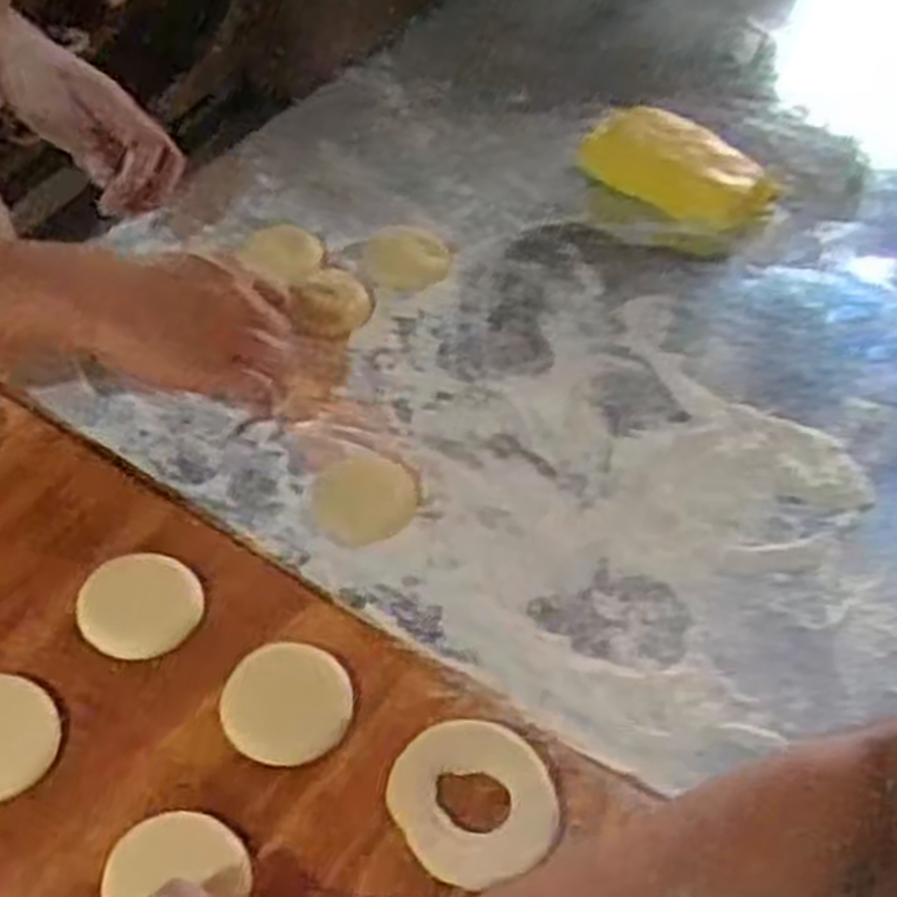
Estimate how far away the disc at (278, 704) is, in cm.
60.7
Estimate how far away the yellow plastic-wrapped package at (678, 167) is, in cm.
96.3
